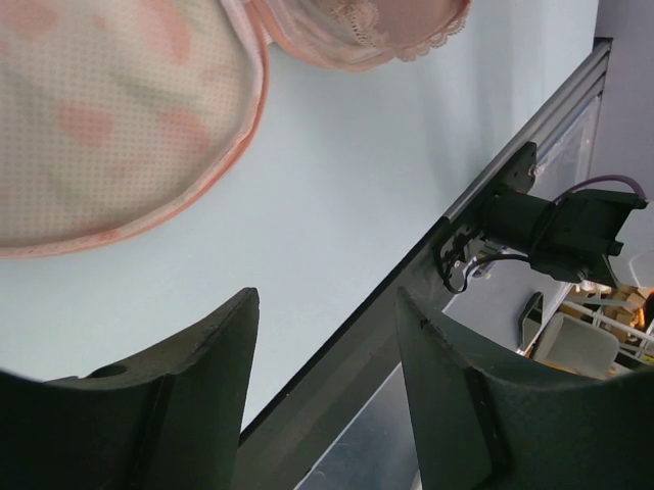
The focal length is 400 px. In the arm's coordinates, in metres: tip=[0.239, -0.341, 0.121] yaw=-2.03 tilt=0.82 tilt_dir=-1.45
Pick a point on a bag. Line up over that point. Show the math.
Bag: pixel (133, 99)
Going straight down, the gripper lands at: (196, 211)
Error right in the image ≈ -0.022 m
Error up in the image ≈ 0.062 m
Image right, in the arm's axes = (cos(yaw), sin(yaw)) = (cos(-2.03), sin(-2.03)) = (-0.443, -0.896)
Image up, in the arm's axes = (-sin(yaw), cos(yaw)) = (0.896, -0.443)
Move = error right × image right + error up × image up = -0.022 × (-0.443, -0.896) + 0.062 × (0.896, -0.443) = (0.065, -0.008) m
New position = tip + move = (0.239, -0.341) + (0.065, -0.008) = (0.304, -0.349) m
Length of the move = √(0.065² + (-0.008)²) = 0.065 m
Lined up to begin with (within 0.02 m)? 0.065 ≥ 0.02, so no
